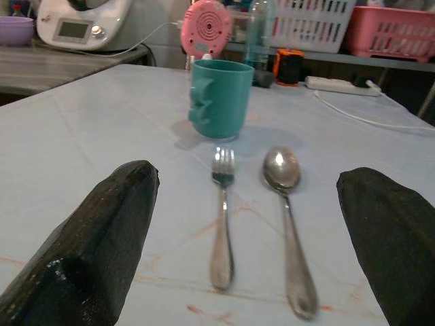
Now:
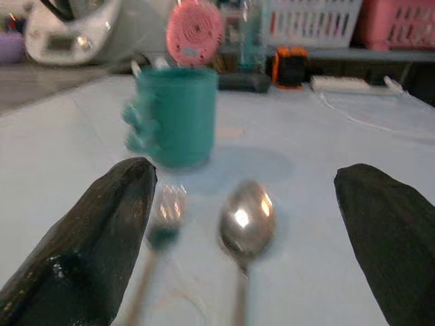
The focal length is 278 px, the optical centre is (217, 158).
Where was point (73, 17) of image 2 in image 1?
[87, 7]
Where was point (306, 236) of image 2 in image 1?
[320, 183]
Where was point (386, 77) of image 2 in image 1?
[368, 81]
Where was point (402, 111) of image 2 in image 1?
[380, 108]
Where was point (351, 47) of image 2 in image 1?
[339, 52]
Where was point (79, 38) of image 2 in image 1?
[92, 26]
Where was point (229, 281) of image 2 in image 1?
[276, 203]
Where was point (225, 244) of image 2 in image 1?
[270, 182]
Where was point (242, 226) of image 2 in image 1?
[281, 171]
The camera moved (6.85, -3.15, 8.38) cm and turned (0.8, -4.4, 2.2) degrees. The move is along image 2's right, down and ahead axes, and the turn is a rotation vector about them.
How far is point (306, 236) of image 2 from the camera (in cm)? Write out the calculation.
Same point in image 1: (320, 183)
Lens distortion: small
Corrected for the turn = (320, 183) rotated by (-0.8, 4.4, -2.2) degrees = (346, 183)
Parallax in y = 183 - 236 = -53 px
Pixels from centre = 183 - 158 = 25 px
Depth = (focal length * move down - pixels from centre * move ahead) / parallax = (278 * (-3.15) - 25 * 8.38) / (-53) = (-875.7 - 209.5) / (-53) = -1085.2 / (-53) = 20.5 cm
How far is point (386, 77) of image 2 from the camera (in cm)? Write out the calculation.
Same point in image 1: (368, 81)
Lens distortion: small
Corrected for the turn = (368, 81) rotated by (-0.8, 4.4, -2.2) degrees = (393, 75)
Parallax in x = 393 - 386 = 7 px, too small to triangulate
Depth: about 57.0 cm
